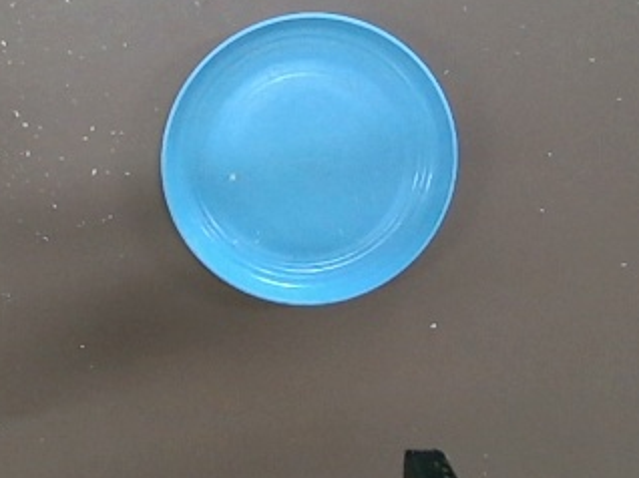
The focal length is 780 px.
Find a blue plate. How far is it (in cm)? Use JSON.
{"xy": [310, 135], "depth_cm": 53.1}
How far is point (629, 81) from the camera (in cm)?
54.2
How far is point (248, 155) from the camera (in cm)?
53.2
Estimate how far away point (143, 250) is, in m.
0.548
